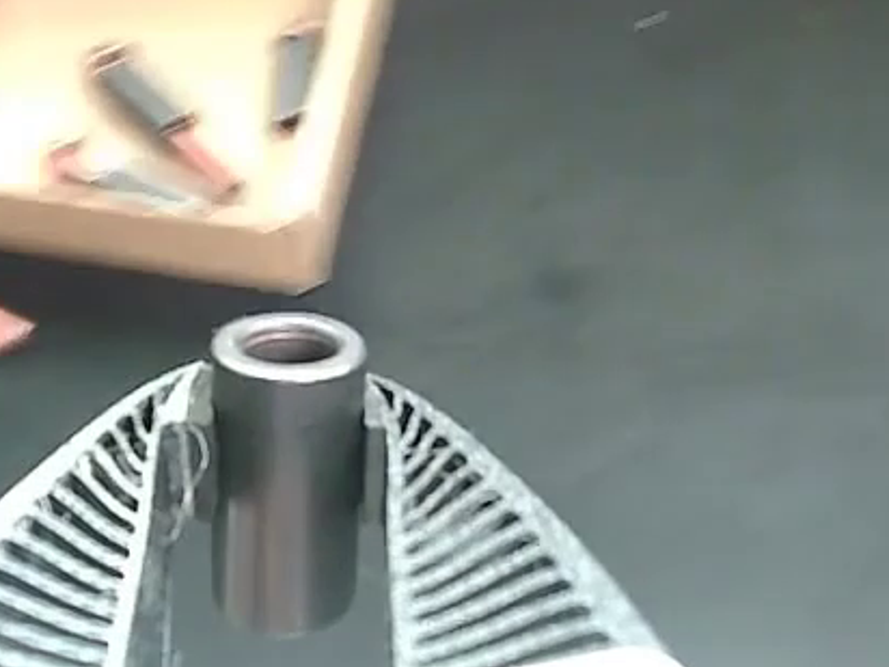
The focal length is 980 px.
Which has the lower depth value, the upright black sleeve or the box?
Pretty sure it's the upright black sleeve.
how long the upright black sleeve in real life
0.041 metres end to end.
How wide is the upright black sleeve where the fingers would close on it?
Just about 0.019 metres.
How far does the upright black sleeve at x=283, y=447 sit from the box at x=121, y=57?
About 0.250 metres apart.
